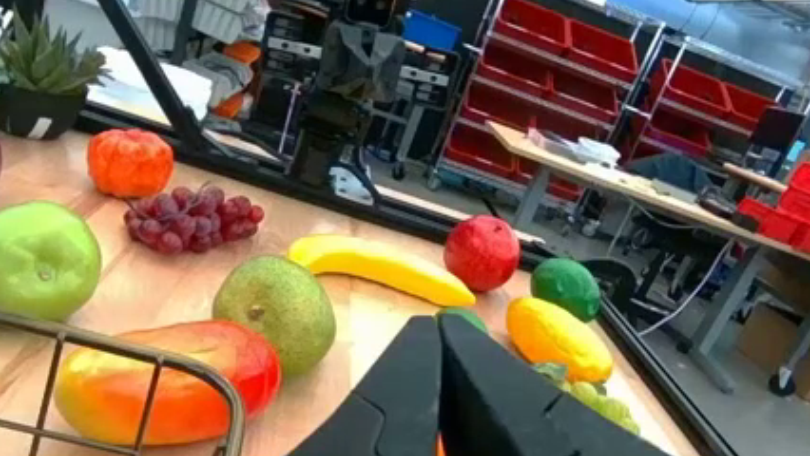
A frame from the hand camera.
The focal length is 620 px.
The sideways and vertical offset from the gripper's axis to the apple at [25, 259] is 20.1 cm to the left and 7.5 cm down.
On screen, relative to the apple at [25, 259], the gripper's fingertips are lower.
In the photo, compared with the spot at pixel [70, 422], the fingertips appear higher.
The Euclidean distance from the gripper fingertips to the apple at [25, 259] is 30.2 cm.
